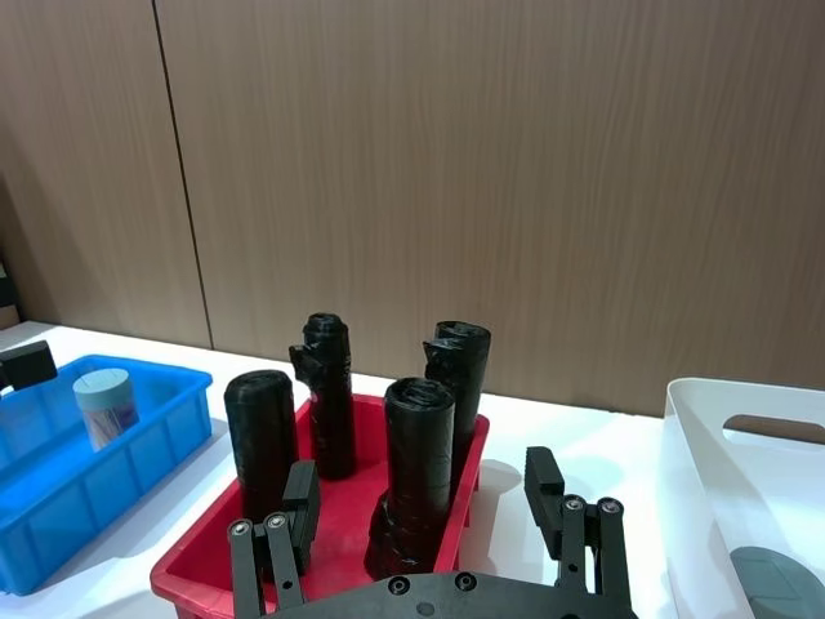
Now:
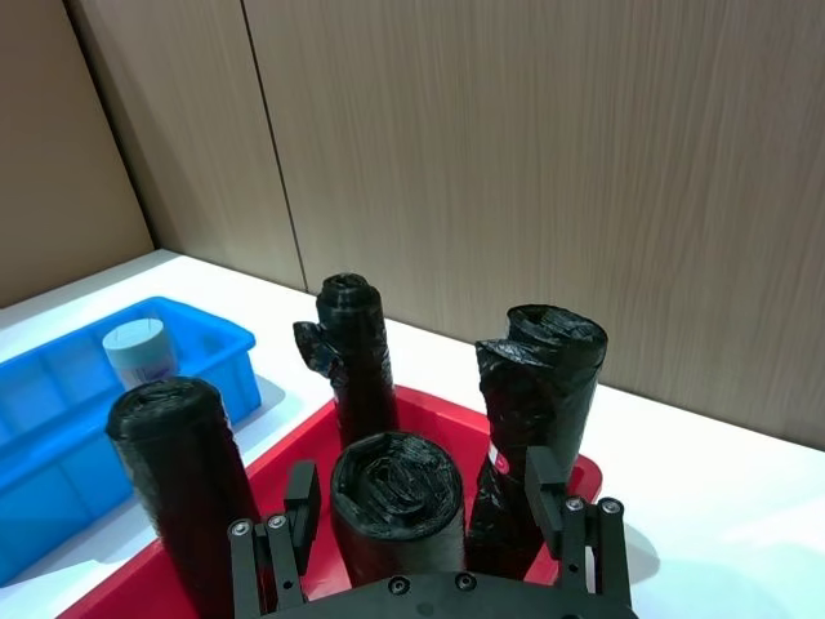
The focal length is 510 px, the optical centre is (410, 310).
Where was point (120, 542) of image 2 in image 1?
[131, 543]
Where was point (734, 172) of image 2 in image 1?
[531, 249]
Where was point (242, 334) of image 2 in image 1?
[200, 375]
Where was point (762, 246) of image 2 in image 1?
[549, 290]
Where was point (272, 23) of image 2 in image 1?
[202, 134]
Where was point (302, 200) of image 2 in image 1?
[216, 270]
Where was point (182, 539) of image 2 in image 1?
[262, 477]
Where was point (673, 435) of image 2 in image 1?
[514, 413]
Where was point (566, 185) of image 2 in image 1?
[436, 256]
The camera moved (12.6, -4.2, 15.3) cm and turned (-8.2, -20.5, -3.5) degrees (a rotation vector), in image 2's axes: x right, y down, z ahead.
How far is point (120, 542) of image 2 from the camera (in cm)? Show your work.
Match in image 1: (131, 543)
Lens distortion: small
Corrected for the turn = (131, 543) rotated by (8.2, 20.5, 3.5) degrees = (335, 429)
Parallax in x = 335 - 120 = 215 px
Pixels from centre = 335 - 410 = -75 px
Depth = (focal length * move right - pixels from centre * move ahead) / parallax = (510 * 12.6 - (-75) * 15.3) / 215 = (6426 - (-1147.5)) / 215 = 7573.5 / 215 = 35.2 cm
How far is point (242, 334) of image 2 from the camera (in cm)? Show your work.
Match in image 1: (200, 375)
Lens distortion: small
Corrected for the turn = (200, 375) rotated by (8.2, 20.5, 3.5) degrees = (393, 292)
Parallax in x = 393 - 242 = 151 px
Pixels from centre = 393 - 410 = -17 px
Depth = (focal length * move right - pixels from centre * move ahead) / parallax = (510 * 12.6 - (-17) * 15.3) / 151 = (6426 - (-260.1)) / 151 = 6686.1 / 151 = 44.3 cm
